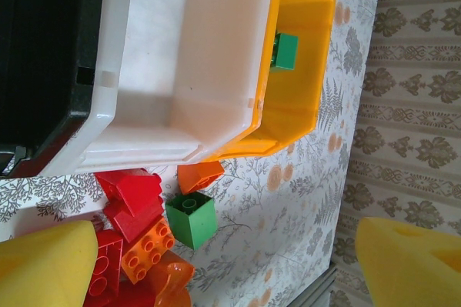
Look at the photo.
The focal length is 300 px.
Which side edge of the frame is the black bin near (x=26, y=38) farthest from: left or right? Right.
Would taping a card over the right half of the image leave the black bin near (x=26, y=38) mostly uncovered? Yes.
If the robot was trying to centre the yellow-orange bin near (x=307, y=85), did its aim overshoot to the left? Yes.
